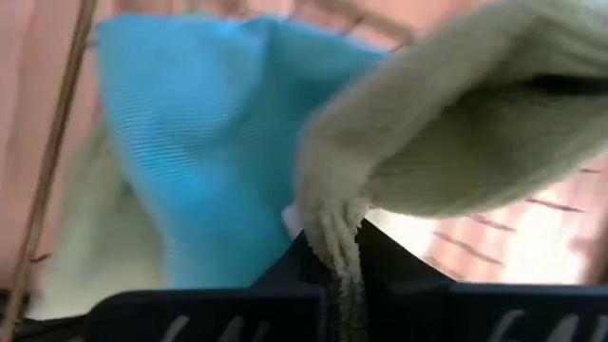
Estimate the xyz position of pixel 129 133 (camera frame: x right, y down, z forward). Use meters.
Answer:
(-0.081, -0.018, 0.140)

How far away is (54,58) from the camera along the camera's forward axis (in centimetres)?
23.6

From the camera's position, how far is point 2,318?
24.8 cm

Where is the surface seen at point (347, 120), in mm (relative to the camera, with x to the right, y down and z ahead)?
(13, -16, 97)

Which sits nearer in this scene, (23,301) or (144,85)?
(144,85)

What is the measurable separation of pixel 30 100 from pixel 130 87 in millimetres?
164

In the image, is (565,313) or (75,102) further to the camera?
(75,102)

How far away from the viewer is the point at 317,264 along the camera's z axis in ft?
0.221

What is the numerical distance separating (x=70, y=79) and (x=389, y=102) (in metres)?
0.263

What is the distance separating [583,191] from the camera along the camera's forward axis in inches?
13.60

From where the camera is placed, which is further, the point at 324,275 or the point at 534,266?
the point at 534,266

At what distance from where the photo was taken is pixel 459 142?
11.1 cm

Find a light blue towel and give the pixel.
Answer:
(200, 124)

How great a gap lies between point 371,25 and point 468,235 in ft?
0.774

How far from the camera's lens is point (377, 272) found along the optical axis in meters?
0.064

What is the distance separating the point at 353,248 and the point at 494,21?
77mm

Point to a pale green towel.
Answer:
(456, 124)

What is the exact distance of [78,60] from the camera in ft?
0.785

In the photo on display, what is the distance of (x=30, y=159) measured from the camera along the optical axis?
0.243 m
